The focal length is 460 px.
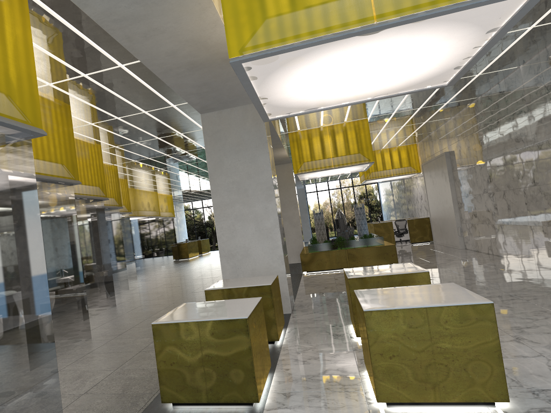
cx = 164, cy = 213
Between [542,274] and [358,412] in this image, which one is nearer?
[358,412]

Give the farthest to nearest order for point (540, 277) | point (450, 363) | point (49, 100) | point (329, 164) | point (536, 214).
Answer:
point (329, 164) → point (536, 214) → point (540, 277) → point (49, 100) → point (450, 363)

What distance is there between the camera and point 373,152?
91.7 feet

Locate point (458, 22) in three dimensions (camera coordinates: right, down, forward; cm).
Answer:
(316, -204, 491)

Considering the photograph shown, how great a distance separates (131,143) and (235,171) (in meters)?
6.48

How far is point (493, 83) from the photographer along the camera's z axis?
15.0 m

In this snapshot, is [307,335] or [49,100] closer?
[307,335]

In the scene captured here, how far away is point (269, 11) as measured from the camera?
5.05m

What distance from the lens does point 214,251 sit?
49283 millimetres

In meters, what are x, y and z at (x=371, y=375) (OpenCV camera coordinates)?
(2.49, 1.95, 5.51)

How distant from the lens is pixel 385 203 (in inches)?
1710

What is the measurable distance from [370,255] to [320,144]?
4.86m

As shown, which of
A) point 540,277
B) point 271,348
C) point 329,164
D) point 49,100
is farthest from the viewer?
point 329,164

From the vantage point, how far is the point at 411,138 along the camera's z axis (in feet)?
81.8

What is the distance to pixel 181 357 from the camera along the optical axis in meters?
5.97

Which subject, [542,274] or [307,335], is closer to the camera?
[307,335]

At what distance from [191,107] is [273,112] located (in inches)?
227

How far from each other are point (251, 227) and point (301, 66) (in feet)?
21.0

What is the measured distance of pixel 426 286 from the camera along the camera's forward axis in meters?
6.23

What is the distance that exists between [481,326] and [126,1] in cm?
563

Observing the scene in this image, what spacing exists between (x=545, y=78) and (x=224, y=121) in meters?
8.59

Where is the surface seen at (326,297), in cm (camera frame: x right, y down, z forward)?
(461, 238, 1305)

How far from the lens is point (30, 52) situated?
6.29 meters
